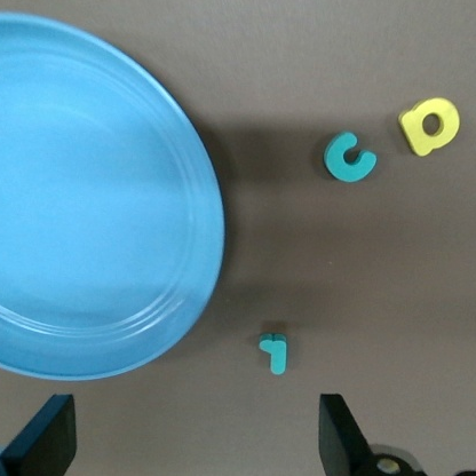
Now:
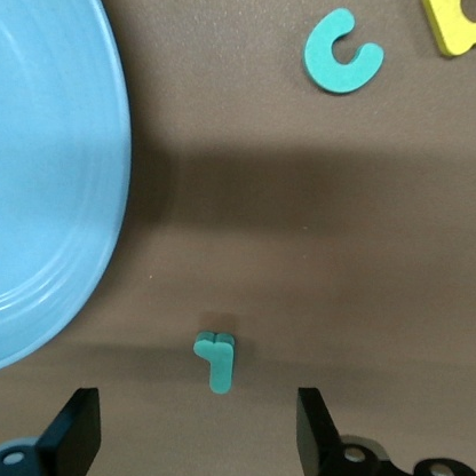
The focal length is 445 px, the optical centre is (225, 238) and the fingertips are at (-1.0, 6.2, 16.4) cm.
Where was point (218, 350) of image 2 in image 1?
[276, 345]
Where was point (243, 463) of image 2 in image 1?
[294, 423]
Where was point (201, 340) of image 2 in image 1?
[264, 339]
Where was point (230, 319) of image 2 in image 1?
[282, 325]
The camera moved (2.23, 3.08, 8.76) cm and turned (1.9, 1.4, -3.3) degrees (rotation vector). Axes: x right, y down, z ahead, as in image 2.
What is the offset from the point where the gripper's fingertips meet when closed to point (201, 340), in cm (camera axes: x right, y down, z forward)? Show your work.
Same point in image 1: (264, 339)
Lens distortion: small
With the camera's turn undone = (264, 339) rotated by (-1.9, -1.4, 3.3) degrees = (247, 356)
Disparity in x = 247 − 201 = 46 px
Pixels from centre = 247 − 225 = 22 px
Depth = (focal length × move right − pixels from centre × move ahead) / disparity = (445 × 2.23 − 22 × 8.76) / 46 = (992.35 − 192.72) / 46 = 799.63 / 46 = 17.4 cm
Right of the camera = (x − centre x) × depth / focal length = (201 − 225) × 17.4 / 445 = -0.9 cm
Down from the camera = (y − centre y) × depth / focal length = (340 − 238) × 17.4 / 445 = 4.0 cm
From the fingertips = (right, down, depth) − fingertips = (-0.9, 4.0, 17.4) − (-1.0, 6.2, 16.4) = (0.1, -2.2, 1.0) cm
Between the fingers? no
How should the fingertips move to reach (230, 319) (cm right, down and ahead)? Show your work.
Same point in image 1: (282, 325)
Lens distortion: small
With the camera's turn undone = (282, 325) rotated by (-1.9, -1.4, 3.3) degrees = (266, 343)
Disparity in x = 266 − 230 = 36 px
Pixels from centre = 266 − 225 = 41 px
Depth = (focal length × move right − pixels from centre × move ahead) / disparity = (445 × 2.23 − 41 × 8.76) / 36 = (992.35 − 359.16) / 36 = 633.19 / 36 = 17.6 cm
Right of the camera = (x − centre x) × depth / focal length = (230 − 225) × 17.6 / 445 = 0.2 cm
Down from the camera = (y − centre y) × depth / focal length = (319 − 238) × 17.6 / 445 = 3.2 cm
From the fingertips = (right, down, depth) − fingertips = (0.2, 3.2, 17.6) − (-1.0, 6.2, 16.4) = (1.2, -3.0, 1.2) cm
Between the fingers? no
